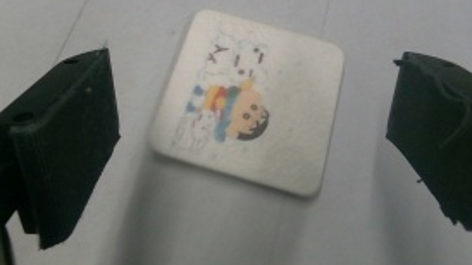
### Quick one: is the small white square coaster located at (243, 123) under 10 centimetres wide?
Yes.

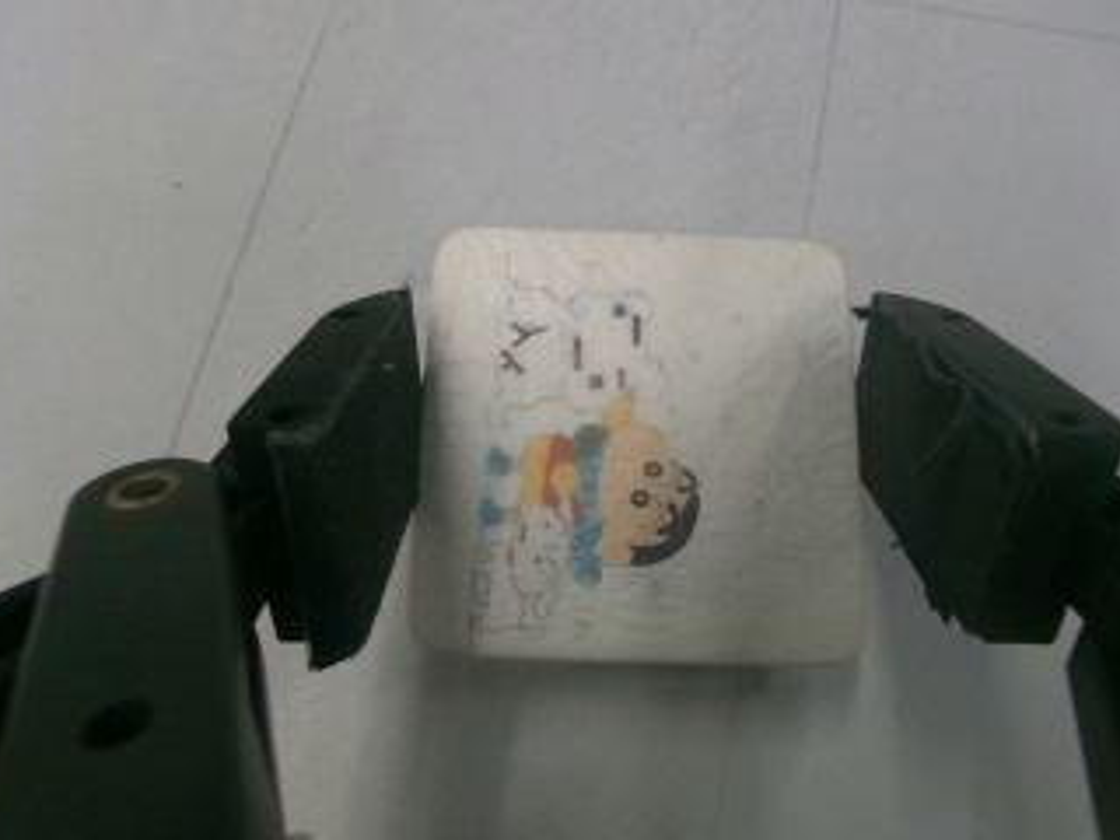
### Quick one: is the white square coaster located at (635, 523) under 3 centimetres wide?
No.

